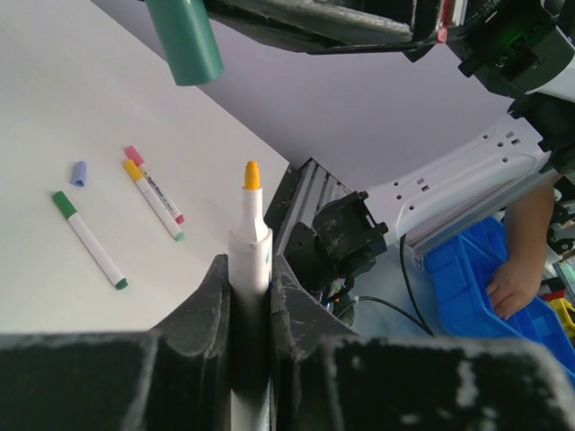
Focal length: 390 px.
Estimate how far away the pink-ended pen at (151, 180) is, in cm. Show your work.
True size ≈ 12.4 cm
Endpoints: (127, 147), (183, 222)
Size in pixels = √((183 - 127)² + (222 - 147)²) = 94 px
Depth = focal length × true size / size in pixels = 390 × 12.4 / 94 = 51.4 cm
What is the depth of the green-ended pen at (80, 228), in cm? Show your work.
True size ≈ 12.3 cm
Endpoints: (55, 193), (123, 287)
Size in pixels = √((123 - 55)² + (287 - 193)²) = 116 px
Depth = focal length × true size / size in pixels = 390 × 12.3 / 116 = 41.4 cm
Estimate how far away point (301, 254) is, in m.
0.51
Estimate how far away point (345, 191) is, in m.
0.79
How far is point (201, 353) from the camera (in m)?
0.06
